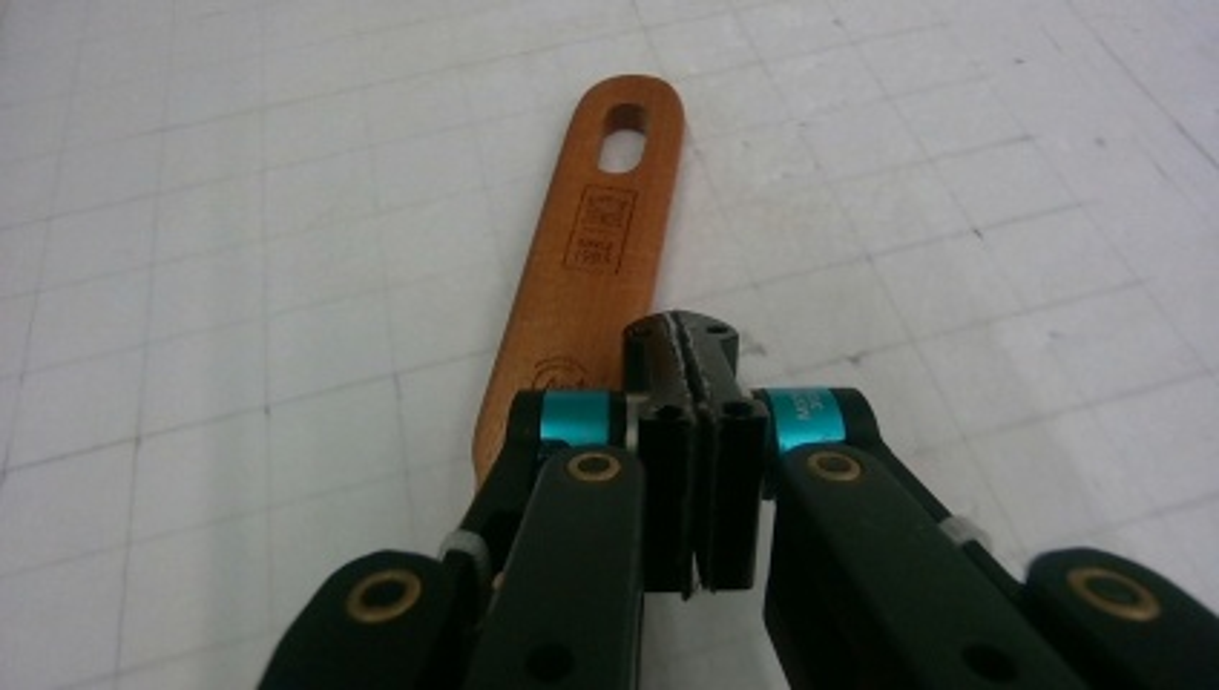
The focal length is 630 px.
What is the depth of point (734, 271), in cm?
12.4
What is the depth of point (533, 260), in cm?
11.7
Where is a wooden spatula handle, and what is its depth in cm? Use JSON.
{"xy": [585, 288], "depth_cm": 11.3}
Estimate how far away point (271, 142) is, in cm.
14.4
